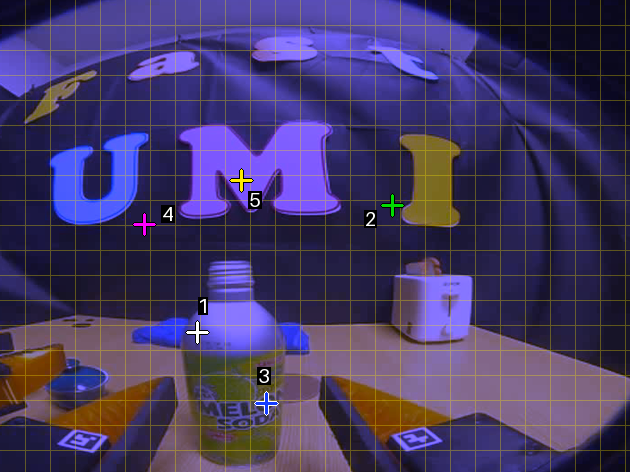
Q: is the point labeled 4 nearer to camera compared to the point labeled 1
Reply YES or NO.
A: NO.
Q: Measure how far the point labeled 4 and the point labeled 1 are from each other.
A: 54.0 cm.
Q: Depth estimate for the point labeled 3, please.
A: 13.7 cm.
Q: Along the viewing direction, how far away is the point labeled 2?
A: 63.8 cm.
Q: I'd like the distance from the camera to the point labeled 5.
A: 58.2 cm.
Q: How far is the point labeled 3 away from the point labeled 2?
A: 58.5 cm.
